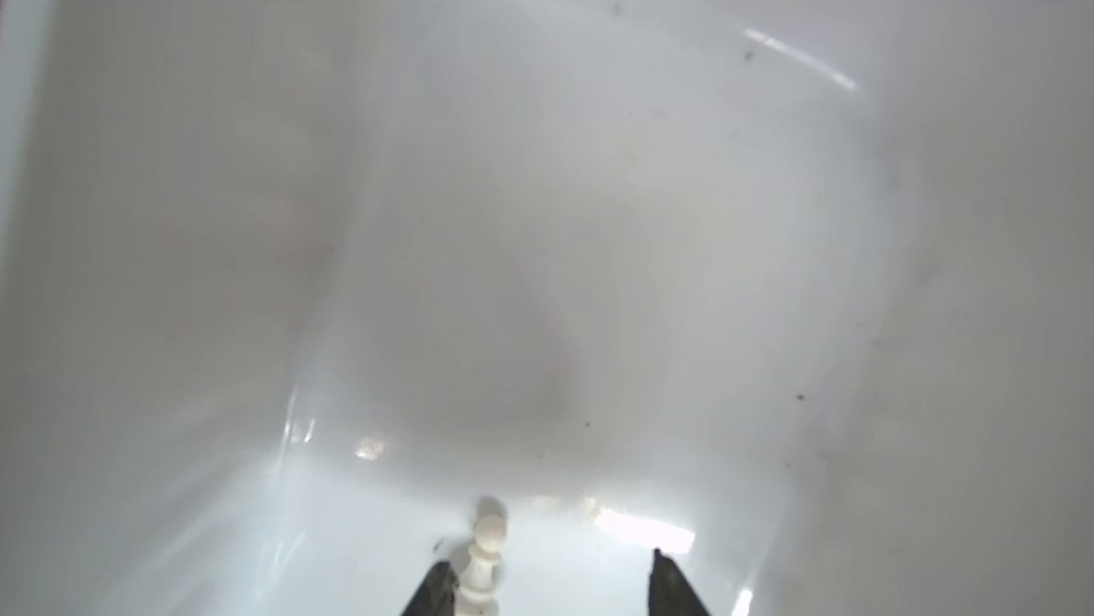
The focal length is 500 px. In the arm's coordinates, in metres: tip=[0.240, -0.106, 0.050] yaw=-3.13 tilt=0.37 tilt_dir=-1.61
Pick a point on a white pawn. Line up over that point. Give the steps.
White pawn: pixel (483, 568)
Spot straight below the gripper: (547, 490)
Error right in the image ~ -0.016 m
Error up in the image ~ -0.020 m
Image right, in the arm's axes = (cos(yaw), sin(yaw)) = (cos(-3.13), sin(-3.13)) = (-1.000, -0.012)
Image up, in the arm's axes = (-sin(yaw), cos(yaw)) = (0.012, -1.000)
Move = error right * image right + error up * image up = -0.016 * (-1.000, -0.012) + (-0.020) * (0.012, -1.000) = (0.016, 0.020) m
New position = tip + move = (0.240, -0.106) + (0.016, 0.020) = (0.256, -0.086) m
Length of the move = sqrt(0.016**2 + 0.020**2) = 0.026 m
Lined up to begin with (within 0.02 m)? 0.026 >= 0.02, so no
